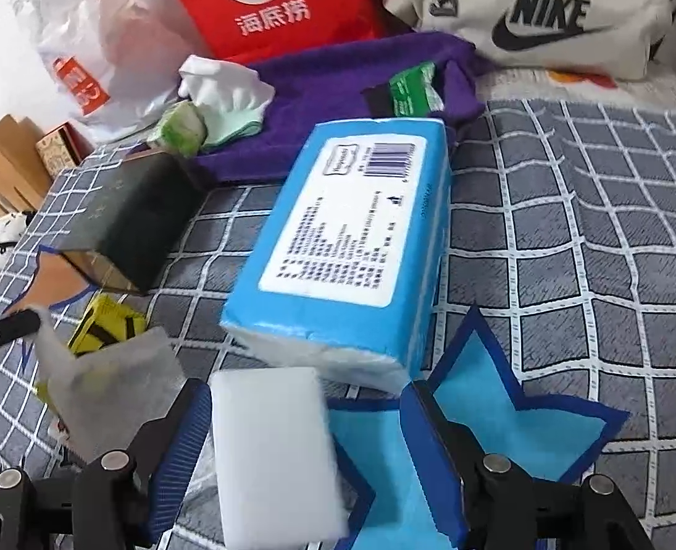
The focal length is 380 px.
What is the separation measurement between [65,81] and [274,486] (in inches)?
23.11

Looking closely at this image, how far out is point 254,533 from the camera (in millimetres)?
130

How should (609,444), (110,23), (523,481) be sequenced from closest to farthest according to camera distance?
(523,481) < (609,444) < (110,23)

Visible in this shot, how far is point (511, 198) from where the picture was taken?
0.783 feet

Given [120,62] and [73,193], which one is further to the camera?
[73,193]

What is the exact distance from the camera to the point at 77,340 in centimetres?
24.9

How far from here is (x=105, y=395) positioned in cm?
19.0

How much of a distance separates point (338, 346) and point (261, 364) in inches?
3.19

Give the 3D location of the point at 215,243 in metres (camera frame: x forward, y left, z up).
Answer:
(0.297, 0.099, 0.026)

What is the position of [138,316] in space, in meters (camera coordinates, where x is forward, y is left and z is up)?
(0.259, 0.150, -0.031)

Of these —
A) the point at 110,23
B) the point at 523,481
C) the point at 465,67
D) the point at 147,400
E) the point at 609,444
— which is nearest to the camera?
the point at 523,481

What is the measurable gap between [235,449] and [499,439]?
0.121 m

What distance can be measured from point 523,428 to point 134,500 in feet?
0.531

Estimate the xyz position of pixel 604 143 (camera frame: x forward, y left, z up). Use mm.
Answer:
(251, -229, 112)

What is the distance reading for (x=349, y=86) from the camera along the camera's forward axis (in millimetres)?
386

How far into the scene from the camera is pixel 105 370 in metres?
0.194

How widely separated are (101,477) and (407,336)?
0.124m

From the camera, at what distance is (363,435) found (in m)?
0.178

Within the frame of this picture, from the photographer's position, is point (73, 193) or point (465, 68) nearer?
point (465, 68)

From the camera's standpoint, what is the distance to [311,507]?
0.137 meters

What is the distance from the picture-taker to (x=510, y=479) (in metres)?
0.068

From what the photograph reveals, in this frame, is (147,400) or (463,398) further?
(147,400)

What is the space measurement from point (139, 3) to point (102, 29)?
156 mm
